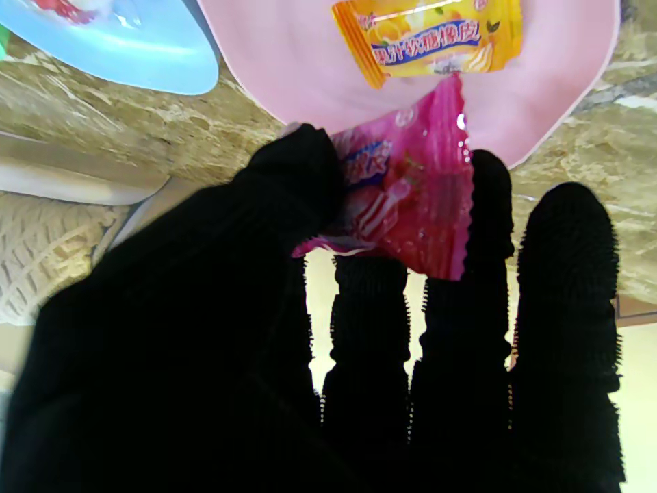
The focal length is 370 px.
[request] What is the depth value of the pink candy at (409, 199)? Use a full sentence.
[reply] Relative to the camera, the pink candy at (409, 199) sits at a depth of 81 millimetres.
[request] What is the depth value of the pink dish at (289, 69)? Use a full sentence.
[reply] Relative to the camera, the pink dish at (289, 69) sits at a depth of 176 millimetres.
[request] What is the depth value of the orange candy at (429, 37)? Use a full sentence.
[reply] Relative to the camera, the orange candy at (429, 37) sits at a depth of 137 millimetres.
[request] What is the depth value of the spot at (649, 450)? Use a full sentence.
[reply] Relative to the camera, the spot at (649, 450) sits at a depth of 316 millimetres.
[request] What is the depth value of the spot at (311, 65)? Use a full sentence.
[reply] Relative to the camera, the spot at (311, 65) sits at a depth of 173 millimetres.
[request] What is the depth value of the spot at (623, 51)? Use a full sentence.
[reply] Relative to the camera, the spot at (623, 51) sits at a depth of 126 millimetres.
